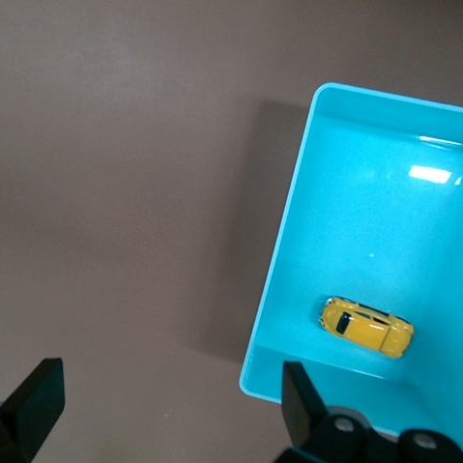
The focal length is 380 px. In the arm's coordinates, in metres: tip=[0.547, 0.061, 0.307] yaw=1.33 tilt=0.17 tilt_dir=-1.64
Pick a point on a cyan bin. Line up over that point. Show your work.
Cyan bin: at (276, 291)
Spot straight below the gripper: (230, 245)
Gap right in the image ~ 0.057 m
Gap up in the image ~ -0.057 m
Image right, in the arm's axes = (cos(yaw), sin(yaw)) = (cos(1.33), sin(1.33)) = (0.238, 0.971)
Image up, in the arm's axes = (-sin(yaw), cos(yaw)) = (-0.971, 0.238)
Move = gap right * image right + gap up * image up = 0.057 * (0.238, 0.971) + (-0.057) * (-0.971, 0.238) = (0.069, 0.042) m
Goal = tip + move = (0.547, 0.061) + (0.069, 0.042) = (0.616, 0.103) m
Distance to move = sqrt(0.069**2 + 0.042**2) = 0.081 m
Lined up to begin with (within 0.02 m)? 0.081 >= 0.02, so no
